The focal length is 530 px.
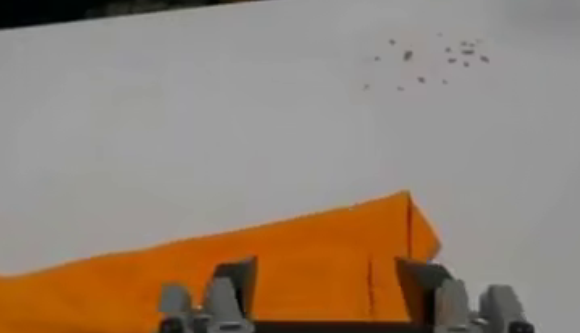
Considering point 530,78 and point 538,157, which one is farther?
point 530,78

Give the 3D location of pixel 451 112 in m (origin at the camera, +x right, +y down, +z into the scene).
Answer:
(0.135, -0.045, 0.439)

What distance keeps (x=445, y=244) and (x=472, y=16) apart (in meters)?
0.294

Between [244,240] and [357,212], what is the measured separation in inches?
3.15

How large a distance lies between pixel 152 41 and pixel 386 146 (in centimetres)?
33.5

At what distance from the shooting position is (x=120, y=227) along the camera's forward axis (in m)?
0.409

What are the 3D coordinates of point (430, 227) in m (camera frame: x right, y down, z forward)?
(0.095, 0.041, 0.356)

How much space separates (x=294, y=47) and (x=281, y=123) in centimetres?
12.3

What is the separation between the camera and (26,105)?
0.562 meters

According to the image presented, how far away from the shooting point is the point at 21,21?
216.9 cm

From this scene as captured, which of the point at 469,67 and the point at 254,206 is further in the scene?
the point at 469,67

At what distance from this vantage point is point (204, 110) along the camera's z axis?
502mm

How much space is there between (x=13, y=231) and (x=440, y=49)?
1.338ft

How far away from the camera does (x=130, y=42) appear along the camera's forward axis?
0.627m

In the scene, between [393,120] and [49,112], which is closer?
[393,120]

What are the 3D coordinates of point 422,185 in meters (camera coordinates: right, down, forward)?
(0.097, 0.013, 0.387)

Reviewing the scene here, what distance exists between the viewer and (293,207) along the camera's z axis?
39.3cm

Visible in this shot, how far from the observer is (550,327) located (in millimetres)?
294

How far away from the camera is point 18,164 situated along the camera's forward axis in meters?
0.491

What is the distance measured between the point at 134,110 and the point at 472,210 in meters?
0.331

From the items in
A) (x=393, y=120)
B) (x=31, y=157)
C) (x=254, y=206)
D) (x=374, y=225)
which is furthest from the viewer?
(x=31, y=157)

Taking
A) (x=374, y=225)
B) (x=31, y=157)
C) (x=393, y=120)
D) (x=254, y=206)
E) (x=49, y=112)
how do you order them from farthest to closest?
(x=49, y=112) → (x=31, y=157) → (x=393, y=120) → (x=254, y=206) → (x=374, y=225)

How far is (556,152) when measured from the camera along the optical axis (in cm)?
38.5
